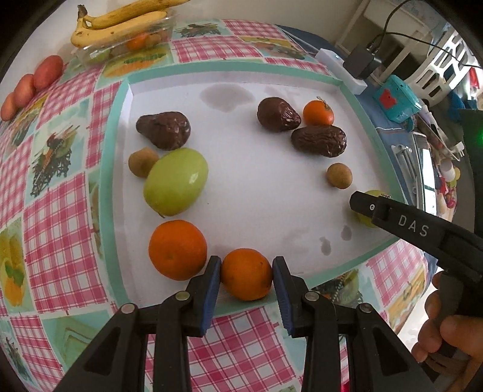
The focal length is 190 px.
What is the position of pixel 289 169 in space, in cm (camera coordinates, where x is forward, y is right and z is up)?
(16.4, 4.1, 3.9)

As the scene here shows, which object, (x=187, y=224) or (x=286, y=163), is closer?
(x=187, y=224)

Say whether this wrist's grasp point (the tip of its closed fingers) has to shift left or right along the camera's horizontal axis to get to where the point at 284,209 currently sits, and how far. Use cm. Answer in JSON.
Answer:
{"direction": "right", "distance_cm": 3.4}

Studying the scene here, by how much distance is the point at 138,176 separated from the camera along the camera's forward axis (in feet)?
0.422

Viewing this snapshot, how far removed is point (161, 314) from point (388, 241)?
20.8 cm

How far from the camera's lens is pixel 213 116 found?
6.42 inches

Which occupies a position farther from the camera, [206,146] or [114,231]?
[206,146]

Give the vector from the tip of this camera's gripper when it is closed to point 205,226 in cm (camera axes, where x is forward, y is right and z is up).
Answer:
(0.7, -2.9, 2.4)

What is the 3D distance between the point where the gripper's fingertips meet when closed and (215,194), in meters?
0.056

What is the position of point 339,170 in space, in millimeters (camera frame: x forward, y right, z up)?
(153, 88, 39)

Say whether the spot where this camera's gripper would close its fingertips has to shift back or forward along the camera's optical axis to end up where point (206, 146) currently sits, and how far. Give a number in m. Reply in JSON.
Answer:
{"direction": "forward", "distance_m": 0.023}

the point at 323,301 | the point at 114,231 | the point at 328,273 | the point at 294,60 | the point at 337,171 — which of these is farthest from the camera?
the point at 294,60

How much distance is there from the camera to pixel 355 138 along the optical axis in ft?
0.661

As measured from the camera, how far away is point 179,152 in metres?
0.114

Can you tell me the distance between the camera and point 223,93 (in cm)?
17.4

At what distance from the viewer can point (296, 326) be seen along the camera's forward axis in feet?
0.202

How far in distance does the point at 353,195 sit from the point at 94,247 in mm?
235

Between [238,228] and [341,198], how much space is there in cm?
11.0

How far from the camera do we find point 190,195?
4.47 inches

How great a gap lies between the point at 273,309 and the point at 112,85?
310 mm

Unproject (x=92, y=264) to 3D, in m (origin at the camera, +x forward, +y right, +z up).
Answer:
(0.112, -0.126, -0.044)

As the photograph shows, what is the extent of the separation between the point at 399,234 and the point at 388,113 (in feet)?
1.131

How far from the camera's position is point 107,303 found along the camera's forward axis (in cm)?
10.7

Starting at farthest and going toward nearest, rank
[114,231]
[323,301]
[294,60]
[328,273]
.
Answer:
1. [294,60]
2. [328,273]
3. [114,231]
4. [323,301]

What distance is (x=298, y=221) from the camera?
153 millimetres

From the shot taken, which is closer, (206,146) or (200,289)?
(200,289)

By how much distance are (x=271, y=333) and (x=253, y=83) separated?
26.3 centimetres
